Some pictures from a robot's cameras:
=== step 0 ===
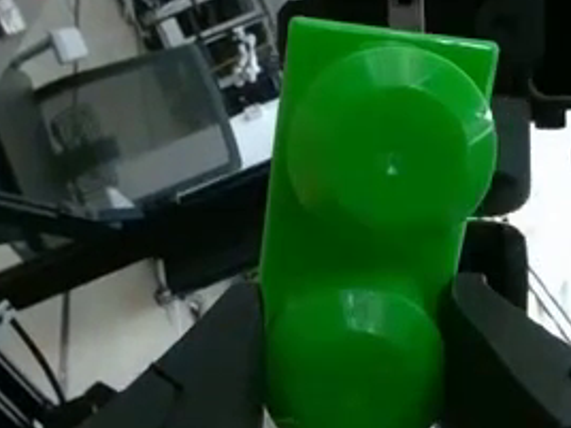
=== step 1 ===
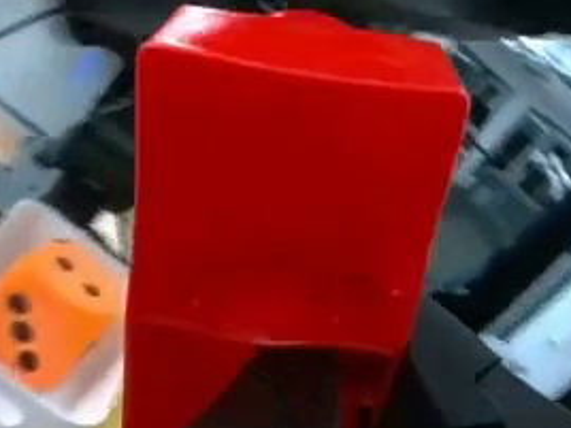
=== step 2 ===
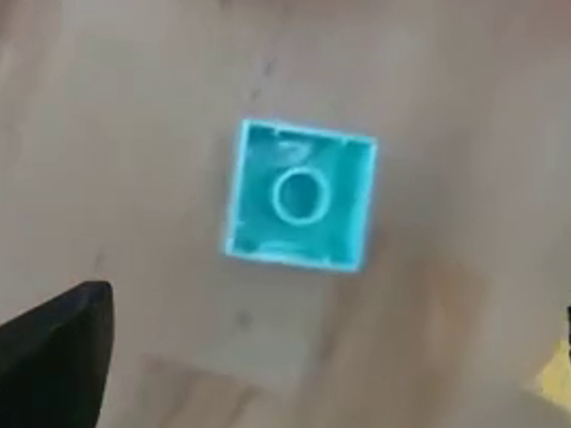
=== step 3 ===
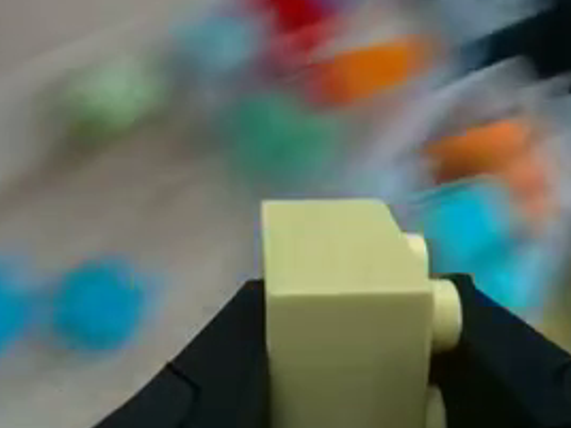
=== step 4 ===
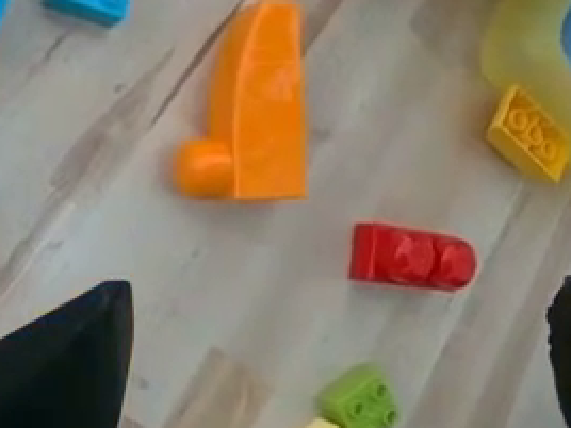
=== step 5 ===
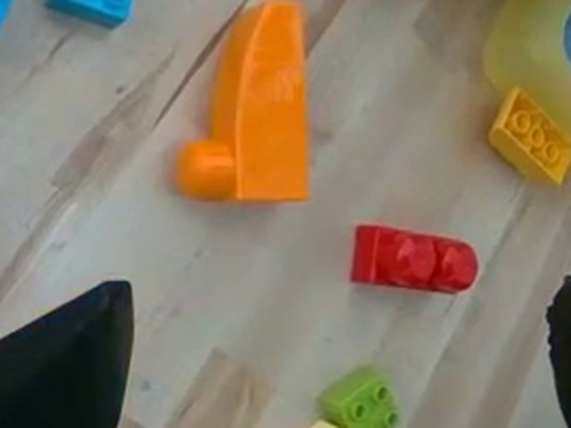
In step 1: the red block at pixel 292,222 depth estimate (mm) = 72
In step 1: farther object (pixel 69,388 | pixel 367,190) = pixel 69,388
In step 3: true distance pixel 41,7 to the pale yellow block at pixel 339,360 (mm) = 309
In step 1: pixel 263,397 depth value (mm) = 68
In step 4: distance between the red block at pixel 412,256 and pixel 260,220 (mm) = 80
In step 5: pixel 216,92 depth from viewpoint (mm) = 334
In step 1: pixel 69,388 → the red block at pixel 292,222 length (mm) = 480
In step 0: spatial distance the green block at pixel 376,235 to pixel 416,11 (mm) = 105
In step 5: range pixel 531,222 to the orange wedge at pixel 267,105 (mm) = 230
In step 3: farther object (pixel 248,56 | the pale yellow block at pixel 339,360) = pixel 248,56
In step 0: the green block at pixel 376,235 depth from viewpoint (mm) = 96
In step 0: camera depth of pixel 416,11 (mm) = 182
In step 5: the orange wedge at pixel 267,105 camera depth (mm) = 318
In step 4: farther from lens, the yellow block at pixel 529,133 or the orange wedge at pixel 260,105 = yellow block
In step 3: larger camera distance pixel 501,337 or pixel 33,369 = pixel 33,369
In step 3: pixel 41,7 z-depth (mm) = 336
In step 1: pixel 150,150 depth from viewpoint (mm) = 69
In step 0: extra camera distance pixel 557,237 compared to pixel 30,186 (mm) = 2179
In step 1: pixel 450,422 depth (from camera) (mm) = 63
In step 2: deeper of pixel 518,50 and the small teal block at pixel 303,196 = pixel 518,50
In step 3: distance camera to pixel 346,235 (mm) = 95
